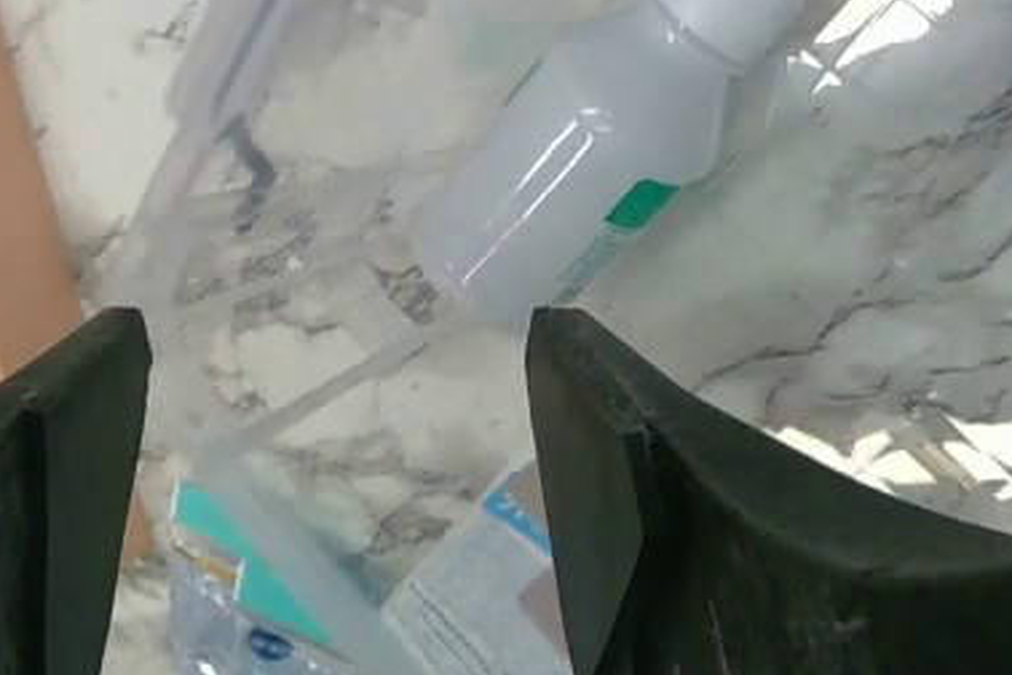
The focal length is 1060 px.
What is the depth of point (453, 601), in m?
0.304
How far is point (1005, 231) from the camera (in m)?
0.222
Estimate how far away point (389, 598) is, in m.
0.337
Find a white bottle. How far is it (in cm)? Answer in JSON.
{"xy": [614, 119], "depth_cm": 22.0}
